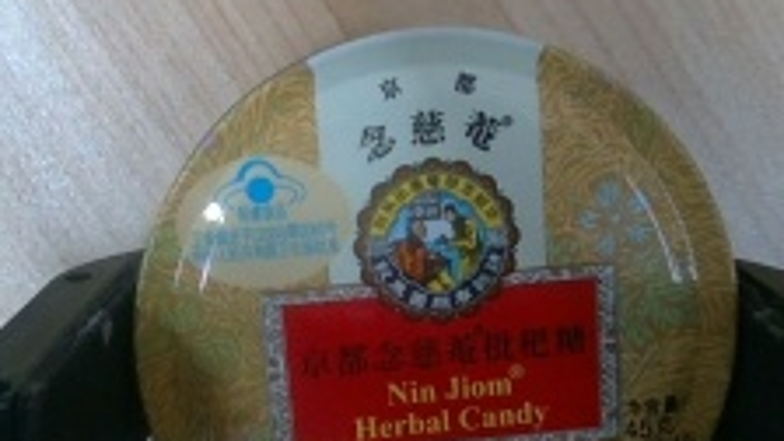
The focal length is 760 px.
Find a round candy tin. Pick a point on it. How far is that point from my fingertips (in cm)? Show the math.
Where the fingertips would meet: pixel (408, 327), depth ~ 11.2 cm
Round candy tin: pixel (439, 281), depth ~ 7.8 cm
Ahead = object depth - fingertip depth = 7.8 - 11.2 = -3.4 cm
Right of the fingertips ~ 0.0 cm
Down from the fingertips ~ -0.7 cm
Total distance = sqrt(ahead**2 + right**2 + down**2) = sqrt((-3.4)**2 + 0.0**2 + (-0.7)**2) = 3.5 cm
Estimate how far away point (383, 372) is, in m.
0.08
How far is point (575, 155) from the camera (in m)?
0.08
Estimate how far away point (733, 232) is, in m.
0.11
